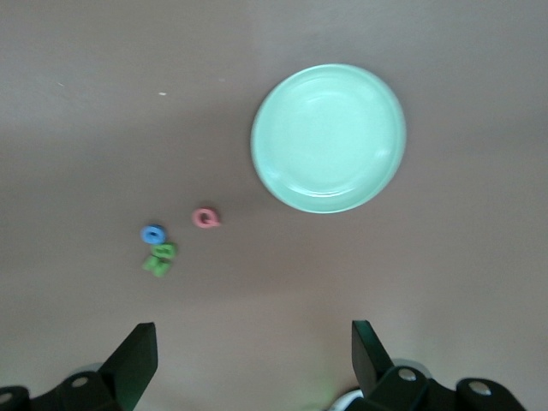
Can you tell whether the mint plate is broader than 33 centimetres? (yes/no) no
